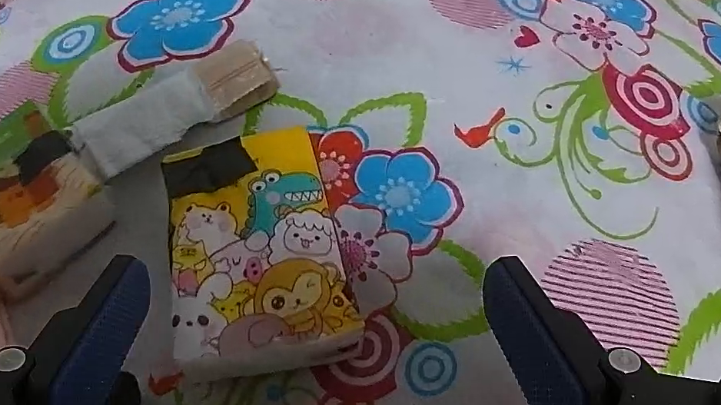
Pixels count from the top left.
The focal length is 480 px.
Prompt: How wide is the cartoon tissue pack from the gripper's point of view? Reply in plain English.
Response: The estimated width of the cartoon tissue pack is 4.8 cm.

Prompt: Estimate, in the real 3D scene, the distance from the rolled white cloth at column 173, row 114 to the cartoon tissue pack at column 258, row 253. Reply in plain English.
Response: Going straight from the rolled white cloth to the cartoon tissue pack covers 7.7 cm.

Prompt: How far into the scene is the rolled white cloth, counting from the camera? Reply in plain English.
Response: The picture puts the rolled white cloth at a depth of 17.8 cm.

Prompt: Depth-wise, which is further back, the desk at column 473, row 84 or the cartoon tissue pack? Reply in plain English.
Response: For the desk versus the cartoon tissue pack, the deeper object is the desk.

